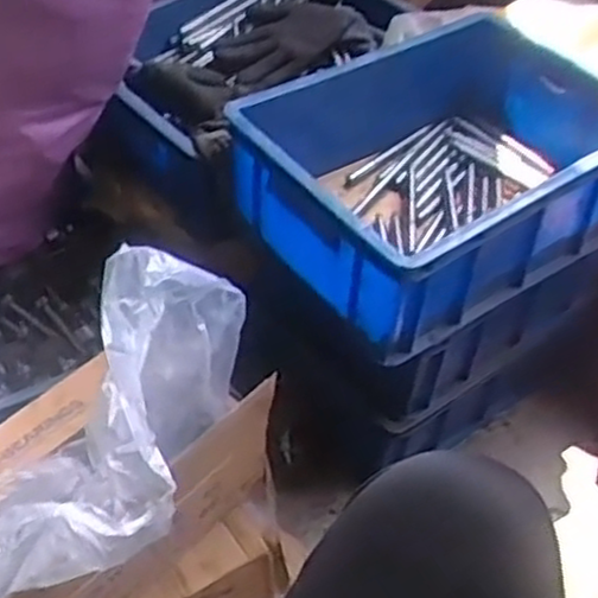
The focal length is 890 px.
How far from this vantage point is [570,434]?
47.24 inches

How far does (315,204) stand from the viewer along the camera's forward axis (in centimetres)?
85.4

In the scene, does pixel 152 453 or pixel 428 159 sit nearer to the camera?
pixel 152 453

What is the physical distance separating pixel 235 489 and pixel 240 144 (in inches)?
14.39

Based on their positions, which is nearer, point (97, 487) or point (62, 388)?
point (97, 487)

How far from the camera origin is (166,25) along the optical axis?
1224 millimetres

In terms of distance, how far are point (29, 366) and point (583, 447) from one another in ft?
2.38

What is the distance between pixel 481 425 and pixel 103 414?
2.110ft

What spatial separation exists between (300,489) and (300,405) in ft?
0.35

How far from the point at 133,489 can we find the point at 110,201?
531mm

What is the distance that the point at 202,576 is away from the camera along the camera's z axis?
2.965ft

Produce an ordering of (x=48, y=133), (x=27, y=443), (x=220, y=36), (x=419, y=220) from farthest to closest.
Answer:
(x=220, y=36) > (x=419, y=220) > (x=48, y=133) > (x=27, y=443)

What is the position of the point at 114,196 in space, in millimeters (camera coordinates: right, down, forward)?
(-235, -130, 1131)

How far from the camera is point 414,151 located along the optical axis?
44.40 inches

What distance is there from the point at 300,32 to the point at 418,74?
18.1 cm

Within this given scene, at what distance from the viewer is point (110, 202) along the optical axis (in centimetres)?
113.7

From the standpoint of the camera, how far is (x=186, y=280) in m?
0.79

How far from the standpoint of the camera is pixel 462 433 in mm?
1200

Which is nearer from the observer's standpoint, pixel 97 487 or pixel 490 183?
pixel 97 487

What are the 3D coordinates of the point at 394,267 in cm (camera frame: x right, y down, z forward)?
(8.4, -2.7, 79.1)

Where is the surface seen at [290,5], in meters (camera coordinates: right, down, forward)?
(-0.013, -0.402, 1.245)

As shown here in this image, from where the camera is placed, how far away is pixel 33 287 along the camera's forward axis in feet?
3.84

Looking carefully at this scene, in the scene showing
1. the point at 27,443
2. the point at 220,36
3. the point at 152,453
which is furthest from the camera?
the point at 220,36
